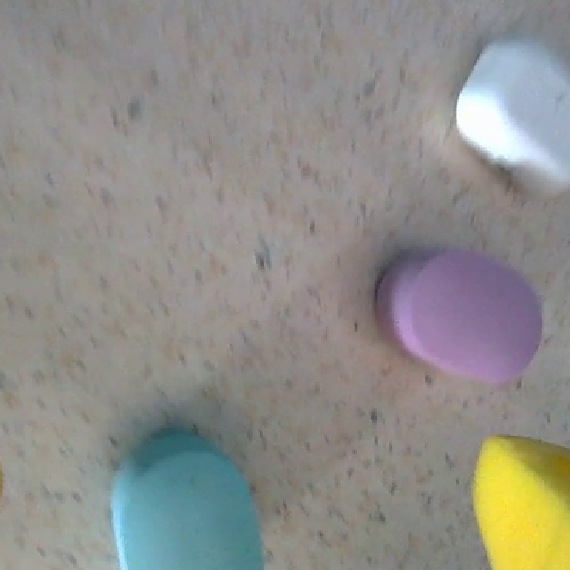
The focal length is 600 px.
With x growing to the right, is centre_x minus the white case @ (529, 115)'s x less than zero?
yes

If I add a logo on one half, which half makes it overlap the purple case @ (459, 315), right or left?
right

